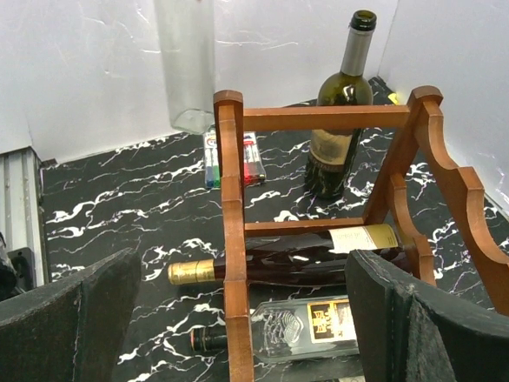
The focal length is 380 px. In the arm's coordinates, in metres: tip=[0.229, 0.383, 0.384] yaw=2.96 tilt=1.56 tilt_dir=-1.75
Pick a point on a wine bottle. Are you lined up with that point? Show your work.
Wine bottle: pixel (302, 328)
Going straight down, the gripper lands at: (247, 358)
Offset right in the picture ≈ 0.059 m
Offset up in the picture ≈ 0.088 m
Picture right, in the arm's axes = (cos(yaw), sin(yaw)) = (cos(2.96), sin(2.96)) = (-0.984, 0.181)
Picture up, in the arm's axes = (-sin(yaw), cos(yaw)) = (-0.181, -0.984)
Move = offset right × picture right + offset up × picture up = 0.059 × (-0.984, 0.181) + 0.088 × (-0.181, -0.984) = (-0.074, -0.076) m
New position = tip + move = (0.229, 0.383) + (-0.074, -0.076) = (0.155, 0.307) m
Length of the move = √((-0.074)² + (-0.076)²) = 0.106 m
Lined up (within 0.02 m)? 0.106 ≥ 0.02, so no
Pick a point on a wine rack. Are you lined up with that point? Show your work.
Wine rack: pixel (415, 119)
Going straight down, the gripper lands at: (247, 358)
Offset right in the picture ≈ 0.174 m
Offset up in the picture ≈ 0.245 m
Picture right, in the arm's axes = (cos(yaw), sin(yaw)) = (cos(2.96), sin(2.96)) = (-0.984, 0.181)
Picture up, in the arm's axes = (-sin(yaw), cos(yaw)) = (-0.181, -0.984)
Move = offset right × picture right + offset up × picture up = 0.174 × (-0.984, 0.181) + 0.245 × (-0.181, -0.984) = (-0.216, -0.210) m
New position = tip + move = (0.229, 0.383) + (-0.216, -0.210) = (0.013, 0.173) m
Length of the move = √((-0.216)² + (-0.210)²) = 0.301 m
Lined up (within 0.02 m)? 0.301 ≥ 0.02, so no
